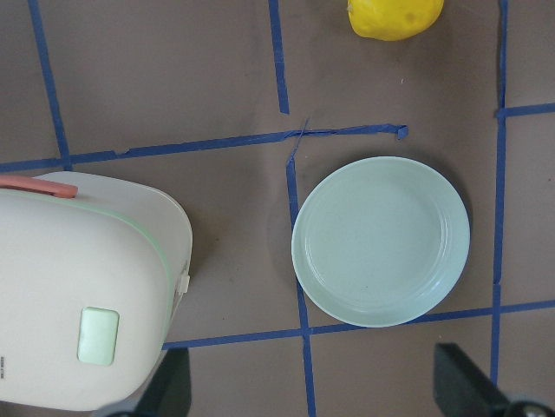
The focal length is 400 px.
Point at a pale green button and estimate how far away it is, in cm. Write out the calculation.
Pixel: (99, 321)
Edges: (80, 334), (116, 338)
Size in pixels = sqrt((116 - 80)^2 + (338 - 334)^2) = 36 px
Real size ≈ 2.6 cm
Distance = focal length * real size / size in pixels = 400 * 2.6 / 36 = 28.9 cm
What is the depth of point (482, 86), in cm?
43.6
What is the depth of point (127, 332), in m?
0.294
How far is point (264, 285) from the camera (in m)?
0.482
